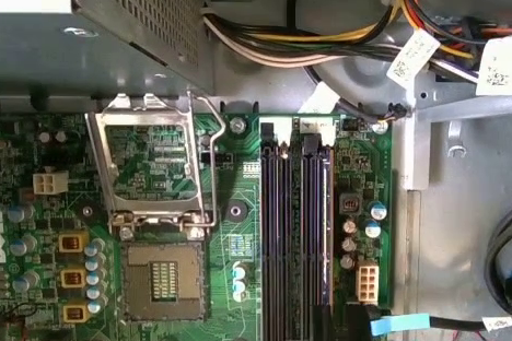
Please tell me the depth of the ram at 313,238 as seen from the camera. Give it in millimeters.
Around 219 mm.
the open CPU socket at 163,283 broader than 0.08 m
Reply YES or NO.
NO.
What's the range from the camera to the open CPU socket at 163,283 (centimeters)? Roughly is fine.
The open CPU socket at 163,283 sits about 22 cm away.
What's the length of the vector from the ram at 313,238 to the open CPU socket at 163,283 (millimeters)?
Looks like 81 mm.
